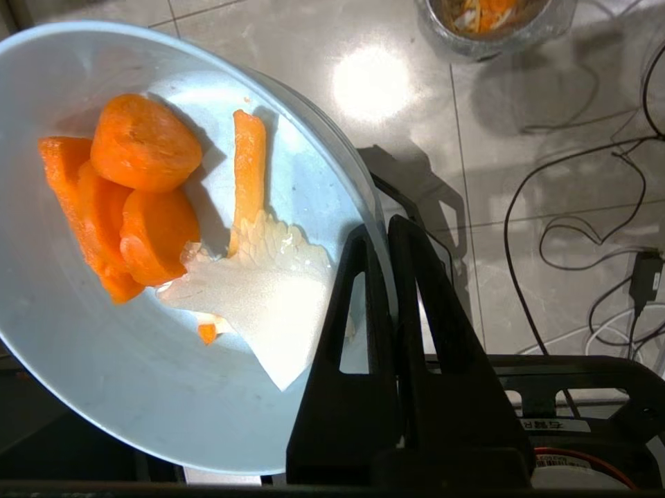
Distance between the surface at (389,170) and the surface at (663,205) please 62.2 centimeters
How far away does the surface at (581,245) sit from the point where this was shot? 104.2 centimeters
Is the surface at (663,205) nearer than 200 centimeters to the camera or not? yes
